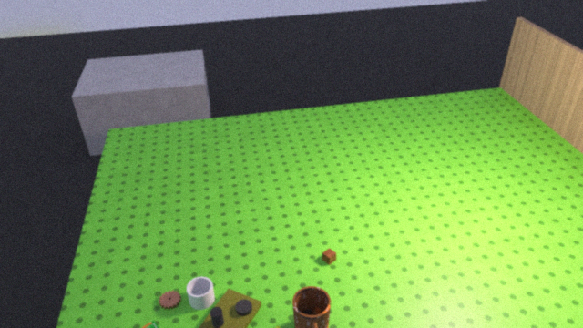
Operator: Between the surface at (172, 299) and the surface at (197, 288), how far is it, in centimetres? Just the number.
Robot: 6.3
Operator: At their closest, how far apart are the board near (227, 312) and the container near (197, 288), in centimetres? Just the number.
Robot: 1.7
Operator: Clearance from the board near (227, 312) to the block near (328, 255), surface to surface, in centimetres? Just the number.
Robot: 21.1
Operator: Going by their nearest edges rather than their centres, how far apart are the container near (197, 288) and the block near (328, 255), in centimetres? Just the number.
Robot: 29.4
